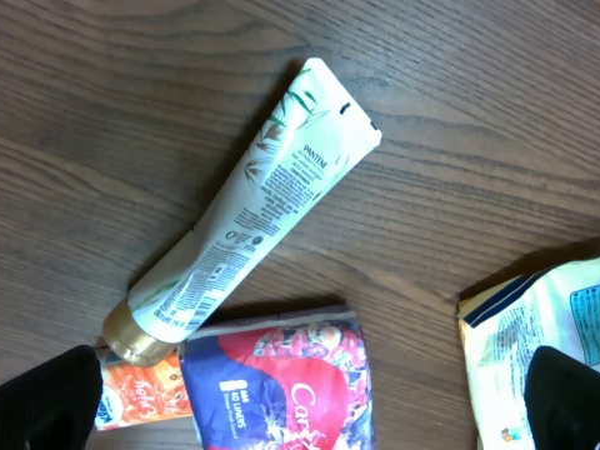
Prompt: How far ahead along the tool axis is the small orange packet from the TCP?
[A] 13.2 centimetres [B] 6.2 centimetres
Response: [A] 13.2 centimetres

Prompt: Sideways move to line up with the small orange packet, please.
[A] left 11.3 centimetres [B] right 11.3 centimetres
Response: [A] left 11.3 centimetres

Prompt: From the tips of the fingers, how far is it to the white shampoo tube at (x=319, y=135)?
[A] 4.8 centimetres [B] 8.8 centimetres [C] 16.2 centimetres
Response: [C] 16.2 centimetres

Prompt: In the wrist camera's image, what's the vertical gap between the small orange packet and the gripper's pointing direction?
[A] up 15.9 centimetres [B] down 15.9 centimetres
Response: [B] down 15.9 centimetres

